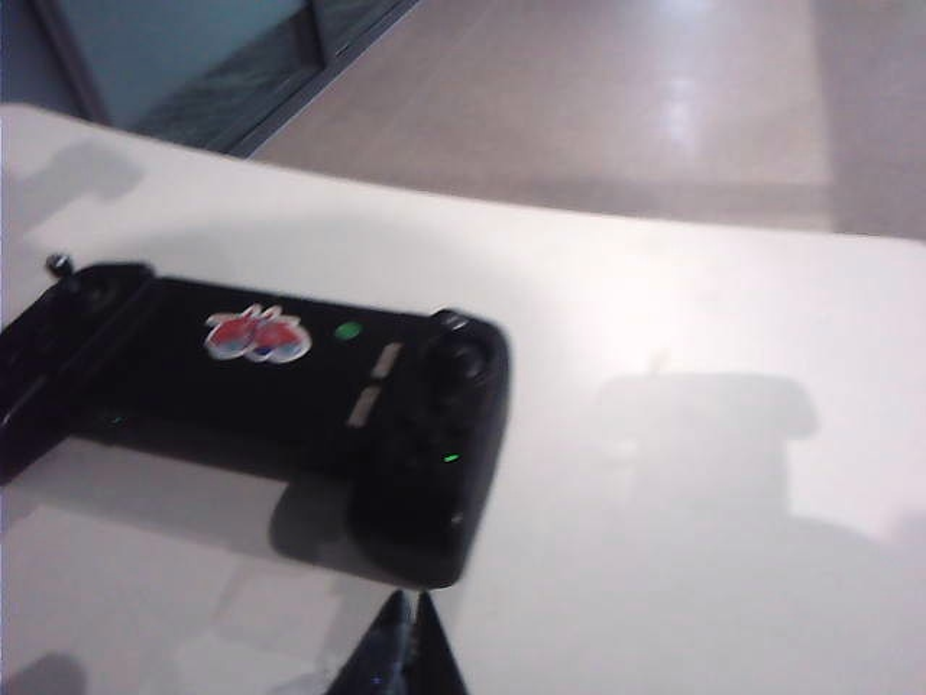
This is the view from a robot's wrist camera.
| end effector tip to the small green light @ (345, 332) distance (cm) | 19 |
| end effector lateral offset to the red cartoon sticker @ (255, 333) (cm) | left by 9 |
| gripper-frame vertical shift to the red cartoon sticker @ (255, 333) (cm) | down by 6 |
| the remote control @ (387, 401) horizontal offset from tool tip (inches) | left by 1 |
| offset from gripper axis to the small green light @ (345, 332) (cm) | left by 5, down by 6 |
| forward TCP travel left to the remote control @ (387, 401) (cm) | 13 |
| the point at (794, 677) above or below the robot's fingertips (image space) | below |
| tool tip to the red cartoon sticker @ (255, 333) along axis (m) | 0.18 |
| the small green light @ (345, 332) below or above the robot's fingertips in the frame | above |
